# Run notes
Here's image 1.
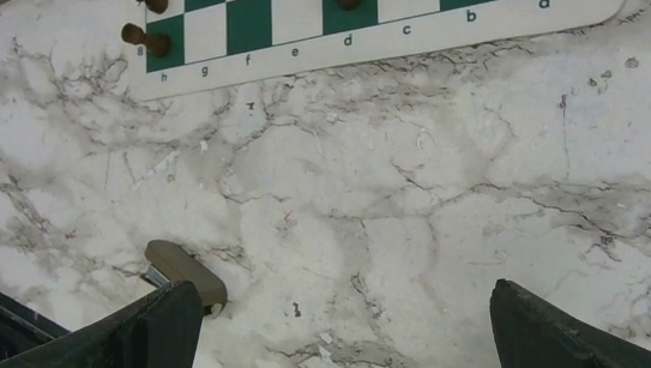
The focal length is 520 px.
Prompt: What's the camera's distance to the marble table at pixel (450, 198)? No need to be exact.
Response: 28 cm

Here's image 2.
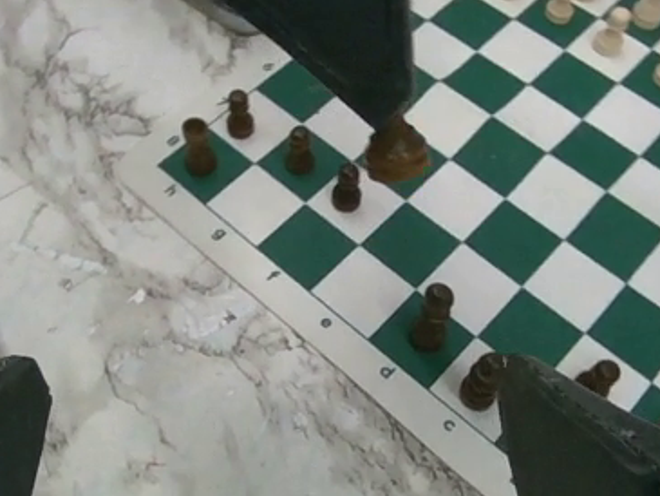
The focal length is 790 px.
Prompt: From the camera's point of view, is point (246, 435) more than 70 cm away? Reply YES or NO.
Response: NO

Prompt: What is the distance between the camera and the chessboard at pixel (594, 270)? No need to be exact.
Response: 40 cm

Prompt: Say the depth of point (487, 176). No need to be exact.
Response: 42 cm

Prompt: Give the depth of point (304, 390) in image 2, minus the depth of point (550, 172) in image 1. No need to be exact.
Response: 10 cm

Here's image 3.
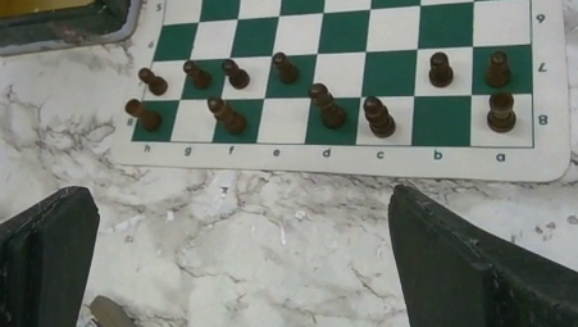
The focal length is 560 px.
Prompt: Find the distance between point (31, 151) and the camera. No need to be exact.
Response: 48 cm

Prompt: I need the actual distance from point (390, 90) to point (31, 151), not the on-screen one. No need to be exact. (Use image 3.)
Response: 32 cm

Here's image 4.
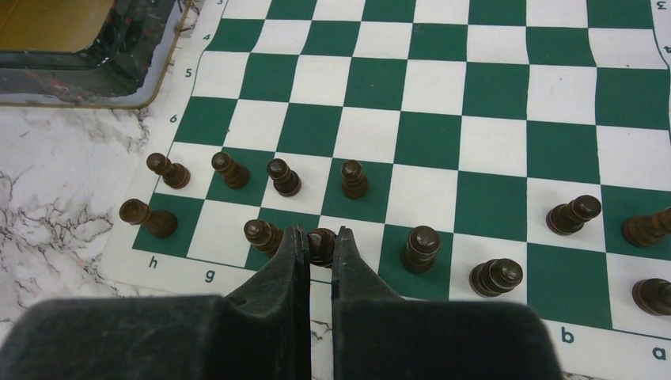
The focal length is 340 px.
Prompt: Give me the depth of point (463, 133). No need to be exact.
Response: 20 cm

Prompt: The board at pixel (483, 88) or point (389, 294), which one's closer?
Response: point (389, 294)

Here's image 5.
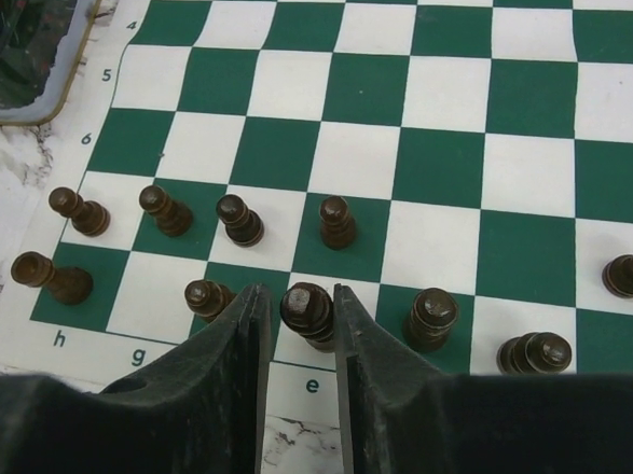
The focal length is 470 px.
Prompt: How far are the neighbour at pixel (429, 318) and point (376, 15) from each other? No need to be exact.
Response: 17 cm

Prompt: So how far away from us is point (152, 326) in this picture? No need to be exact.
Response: 20 cm

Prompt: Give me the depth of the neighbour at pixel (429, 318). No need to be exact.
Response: 14 cm

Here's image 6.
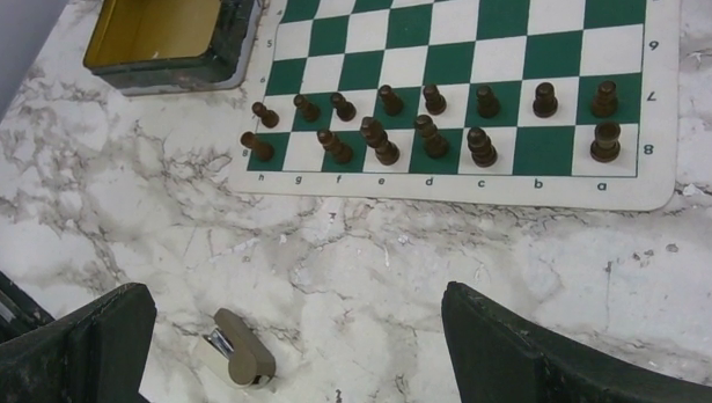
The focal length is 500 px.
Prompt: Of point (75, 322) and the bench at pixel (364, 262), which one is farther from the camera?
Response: the bench at pixel (364, 262)

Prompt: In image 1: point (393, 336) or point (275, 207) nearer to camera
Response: point (393, 336)

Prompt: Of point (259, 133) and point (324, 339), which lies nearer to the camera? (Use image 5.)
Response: point (324, 339)

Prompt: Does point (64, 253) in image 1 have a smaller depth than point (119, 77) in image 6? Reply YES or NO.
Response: YES

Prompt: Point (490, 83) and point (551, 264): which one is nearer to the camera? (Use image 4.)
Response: point (551, 264)

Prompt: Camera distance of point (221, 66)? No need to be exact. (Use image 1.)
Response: 37 cm

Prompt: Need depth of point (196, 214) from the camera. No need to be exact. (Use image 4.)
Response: 21 cm

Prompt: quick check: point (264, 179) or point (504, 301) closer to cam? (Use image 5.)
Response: point (504, 301)

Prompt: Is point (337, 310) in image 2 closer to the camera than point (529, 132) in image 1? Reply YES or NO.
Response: NO

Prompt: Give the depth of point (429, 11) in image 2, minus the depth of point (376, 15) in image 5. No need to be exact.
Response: 25 cm

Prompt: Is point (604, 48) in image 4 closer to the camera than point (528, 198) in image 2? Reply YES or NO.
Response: YES

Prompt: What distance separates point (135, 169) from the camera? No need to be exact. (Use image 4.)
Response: 23 cm

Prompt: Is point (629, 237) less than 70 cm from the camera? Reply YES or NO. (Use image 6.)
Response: YES

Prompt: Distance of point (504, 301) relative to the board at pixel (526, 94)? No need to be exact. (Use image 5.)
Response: 10 cm

